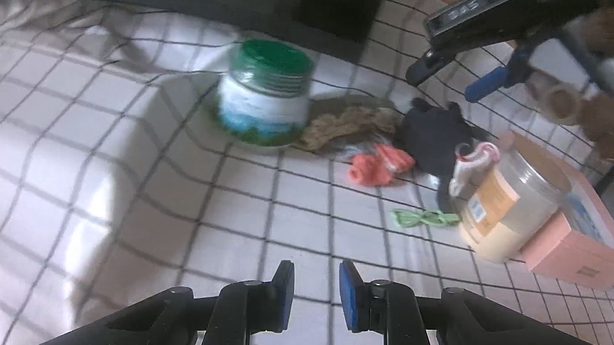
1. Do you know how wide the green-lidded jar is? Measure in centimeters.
7.7
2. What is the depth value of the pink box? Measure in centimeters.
27.1
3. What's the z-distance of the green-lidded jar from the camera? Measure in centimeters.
25.1
